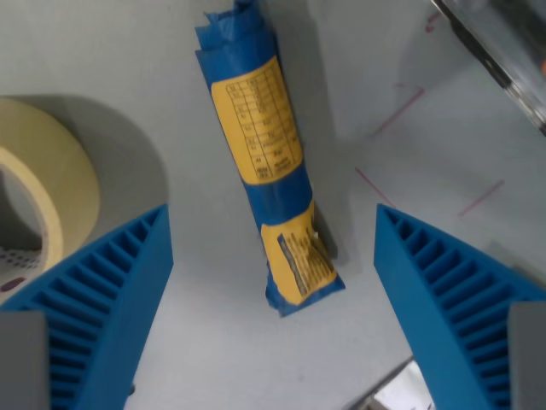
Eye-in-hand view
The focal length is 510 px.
How far is the surface at <312, 359> from me, looking through this camera? Use centimeters. Leave out the unit. -> 31.8
Which object has the greater depth, the surface at <97, 132> or the surface at <299, 350>? -> surface at <299, 350>
Tell me the distance between the camera and the surface at <209, 14>. Use centimeters. Leave out the unit. -> 21.3
does the surface at <69, 253> sit closer to the lens than the surface at <176, 371> does
Answer yes or no. -> Yes
